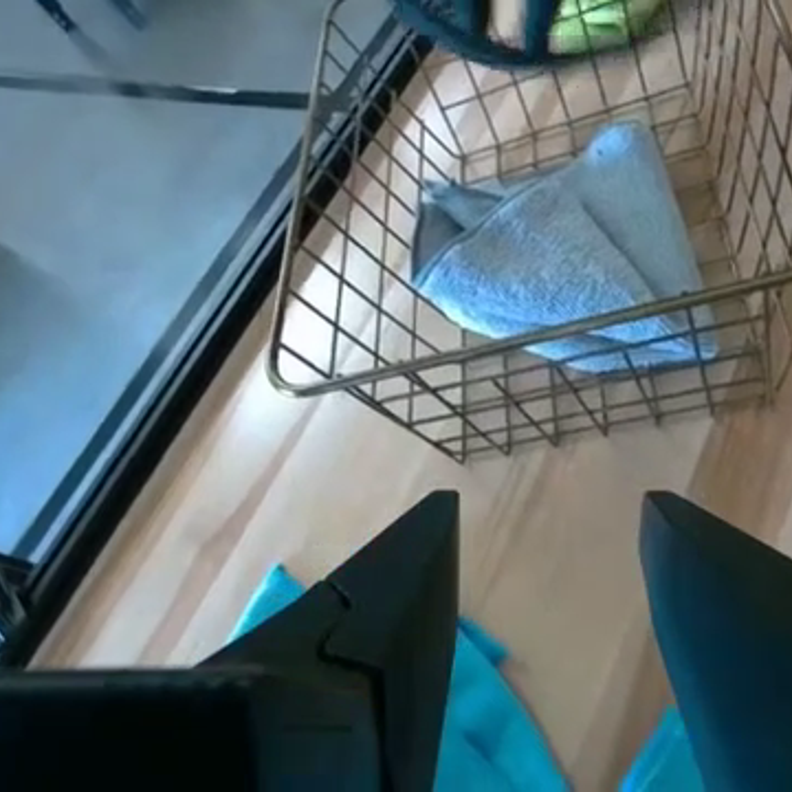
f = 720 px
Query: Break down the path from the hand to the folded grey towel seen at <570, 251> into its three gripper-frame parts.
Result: right by 2.5cm, up by 0.6cm, forward by 25.2cm
